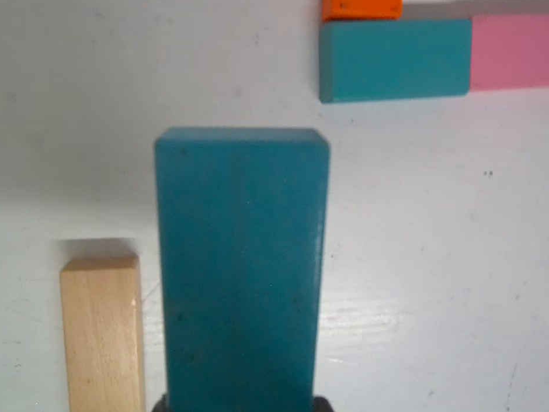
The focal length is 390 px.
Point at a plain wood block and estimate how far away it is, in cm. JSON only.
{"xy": [100, 288], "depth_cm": 15.7}
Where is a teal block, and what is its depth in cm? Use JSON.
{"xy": [388, 59], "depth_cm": 15.5}
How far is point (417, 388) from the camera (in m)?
0.20
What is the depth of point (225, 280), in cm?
7.2
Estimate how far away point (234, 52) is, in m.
0.16
